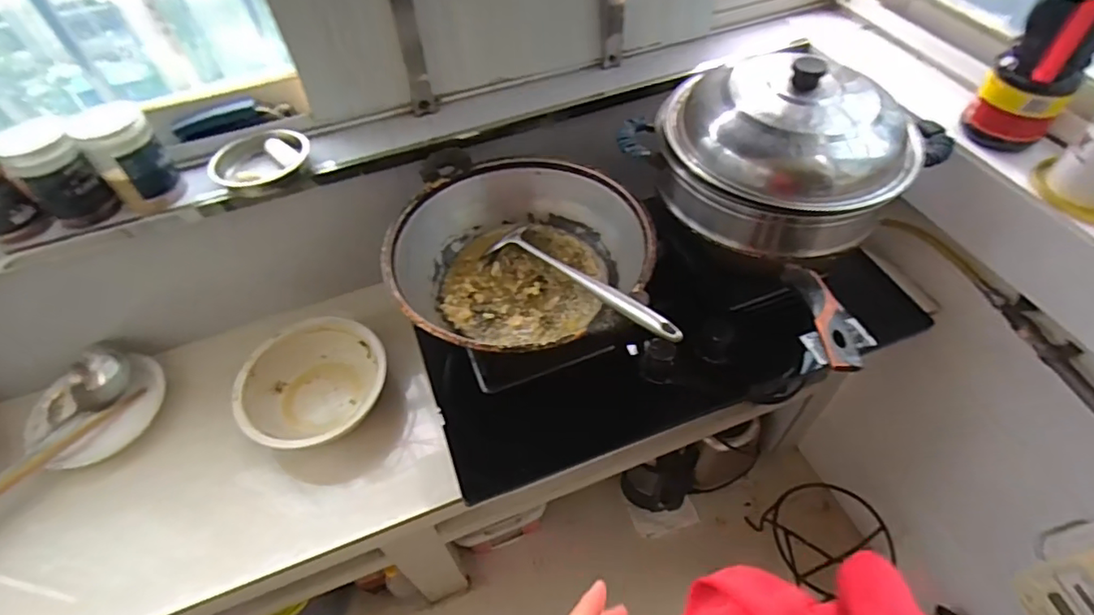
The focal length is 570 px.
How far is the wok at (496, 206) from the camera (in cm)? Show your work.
Endpoints: (381, 254), (657, 254)
Real size ≈ 38.5 cm
Apparent size = 657 − 381 = 276 px
Distance = focal length × real size / apparent size = 570 × 38.5 / 276 = 79.5 cm
